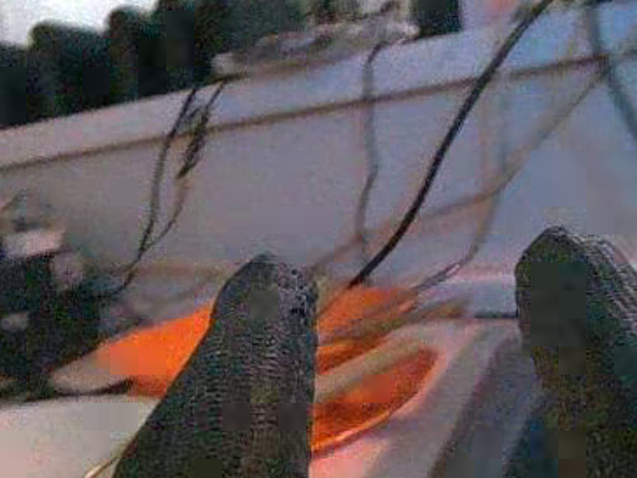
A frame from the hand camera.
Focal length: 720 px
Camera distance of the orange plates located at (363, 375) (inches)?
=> That's 15.1 inches.
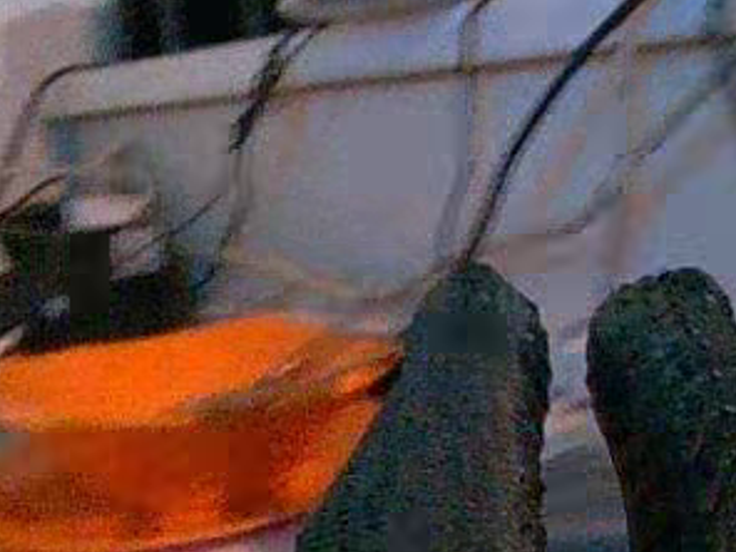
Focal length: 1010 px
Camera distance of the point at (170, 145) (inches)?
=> That's 32.6 inches.
